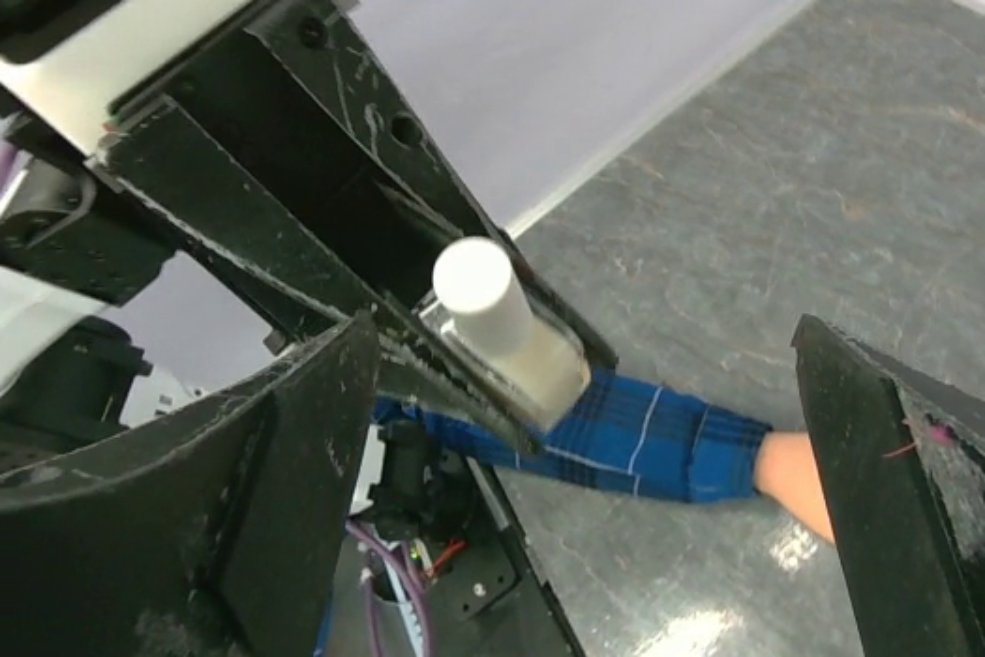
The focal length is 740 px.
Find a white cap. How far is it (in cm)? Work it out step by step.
Position in the image: (477, 286)
Edges: (449, 311), (518, 282)
Span in pixels = sqrt((518 - 449)**2 + (311 - 282)**2) = 75 px
Actual span ~ 1.4 cm
Distance = focal length * actual span / span in pixels = 740 * 1.4 / 75 = 13.8 cm
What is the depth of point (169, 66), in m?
0.183
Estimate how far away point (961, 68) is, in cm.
76.6
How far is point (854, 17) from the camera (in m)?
0.867
